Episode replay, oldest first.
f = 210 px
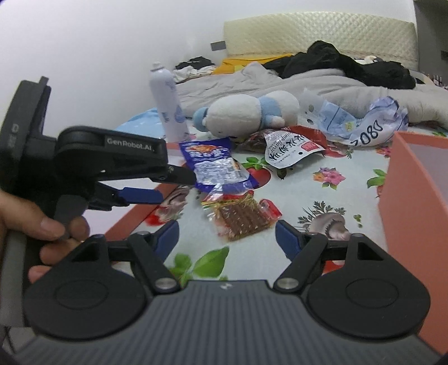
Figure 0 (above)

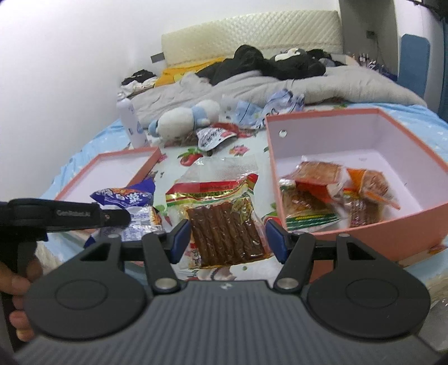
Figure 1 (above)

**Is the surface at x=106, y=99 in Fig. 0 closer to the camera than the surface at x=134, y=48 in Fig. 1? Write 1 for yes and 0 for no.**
1

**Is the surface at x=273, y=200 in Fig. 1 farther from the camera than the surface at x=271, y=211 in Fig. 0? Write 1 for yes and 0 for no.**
1

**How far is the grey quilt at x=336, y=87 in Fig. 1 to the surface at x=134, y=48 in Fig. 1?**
222.2 centimetres

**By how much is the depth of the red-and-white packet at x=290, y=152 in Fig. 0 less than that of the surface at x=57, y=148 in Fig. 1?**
80.1 centimetres

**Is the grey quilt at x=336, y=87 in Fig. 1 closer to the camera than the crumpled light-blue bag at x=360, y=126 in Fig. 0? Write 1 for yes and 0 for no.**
0

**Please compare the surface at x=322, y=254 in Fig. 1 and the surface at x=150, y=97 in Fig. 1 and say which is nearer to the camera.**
the surface at x=322, y=254 in Fig. 1

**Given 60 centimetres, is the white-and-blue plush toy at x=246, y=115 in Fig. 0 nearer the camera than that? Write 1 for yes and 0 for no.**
1

